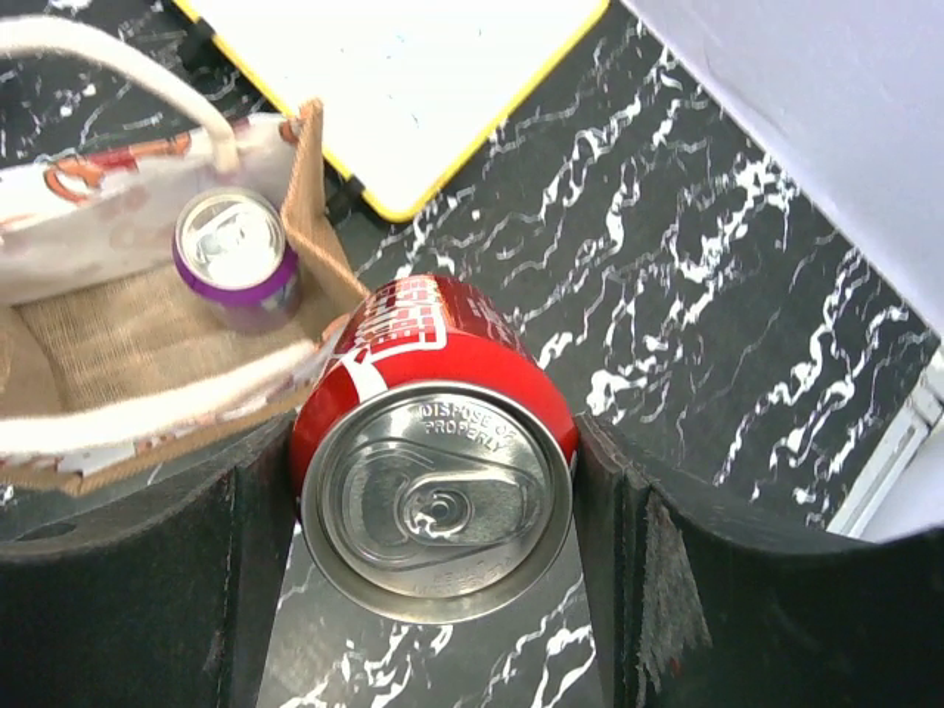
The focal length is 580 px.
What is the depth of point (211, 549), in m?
0.10
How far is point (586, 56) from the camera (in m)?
0.51
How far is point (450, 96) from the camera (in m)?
0.39
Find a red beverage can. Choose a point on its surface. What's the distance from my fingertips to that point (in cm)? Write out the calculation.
Where the fingertips would meet: pixel (441, 424), depth ≈ 14.9 cm
Red beverage can: pixel (434, 438), depth ≈ 10.9 cm
Forward = object depth − fingertip depth = 10.9 − 14.9 = -4.0 cm
Right of the fingertips ≈ 0.1 cm
Down from the fingertips ≈ -0.2 cm
Total distance = √(forward² + right² + down²) = √((-4.0)² + 0.1² + (-0.2)²) = 4.0 cm
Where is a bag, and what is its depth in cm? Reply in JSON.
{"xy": [123, 375], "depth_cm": 38.0}
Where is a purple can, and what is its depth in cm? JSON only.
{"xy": [233, 257], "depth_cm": 30.3}
